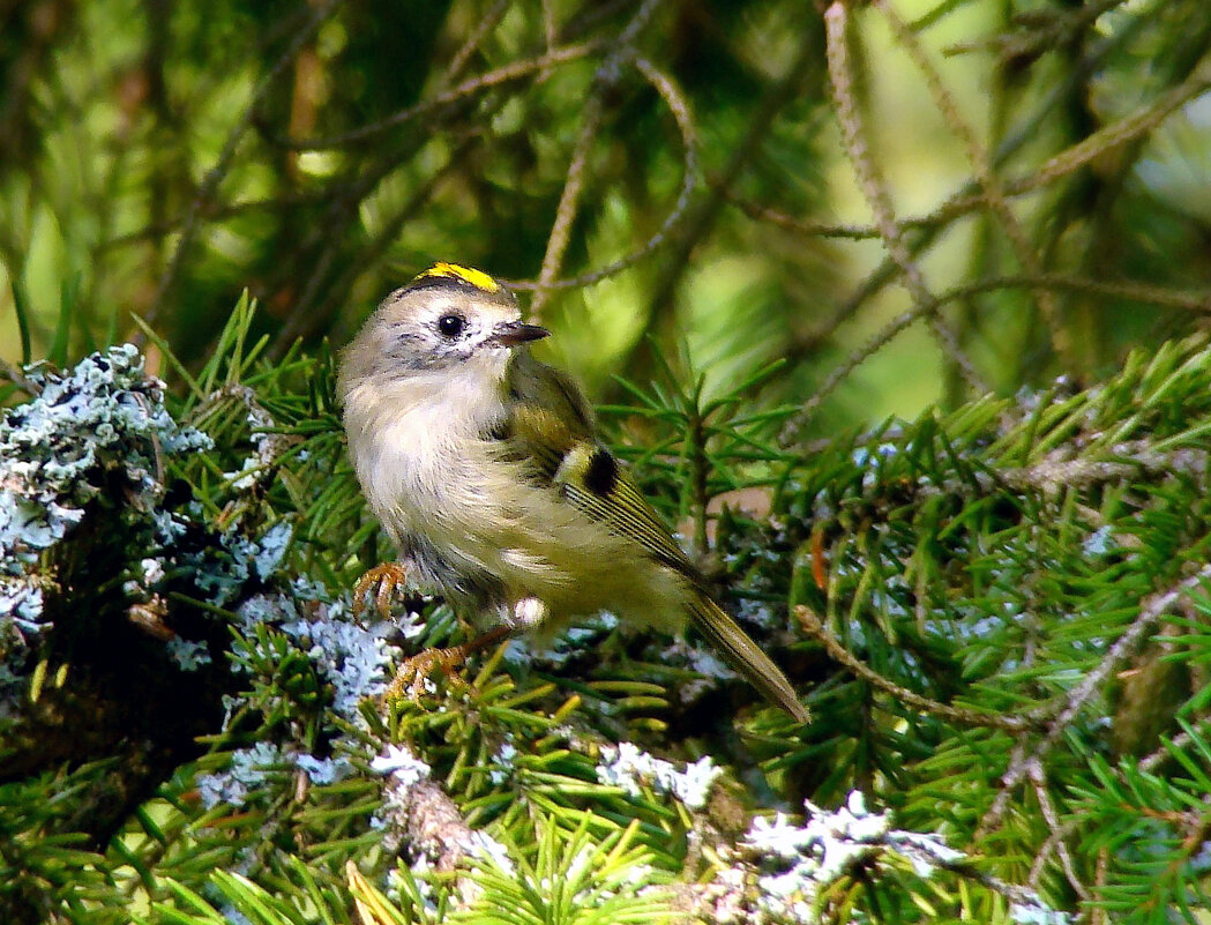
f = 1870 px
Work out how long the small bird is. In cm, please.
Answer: 9.4 cm.
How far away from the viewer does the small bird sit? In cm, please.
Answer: 29.8 cm.
